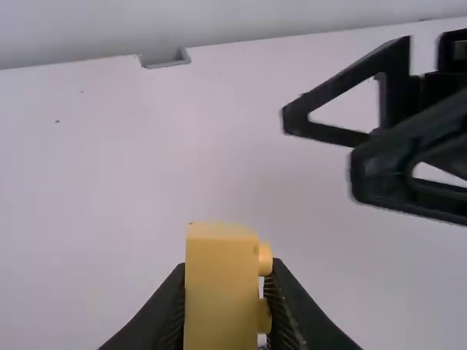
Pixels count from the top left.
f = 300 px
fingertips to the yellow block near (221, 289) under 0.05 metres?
Yes.
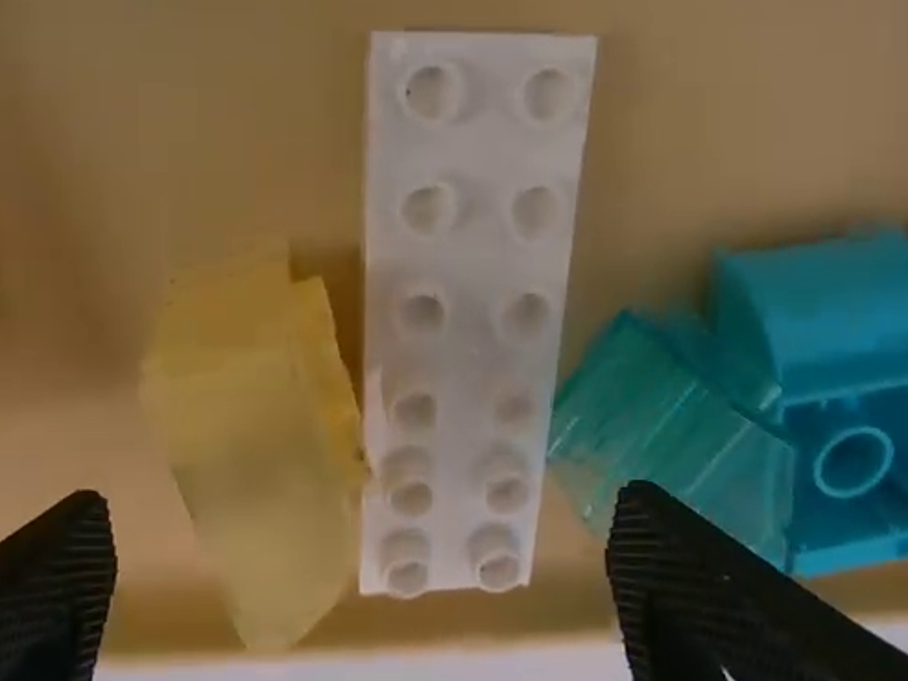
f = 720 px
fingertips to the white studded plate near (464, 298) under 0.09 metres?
Yes.
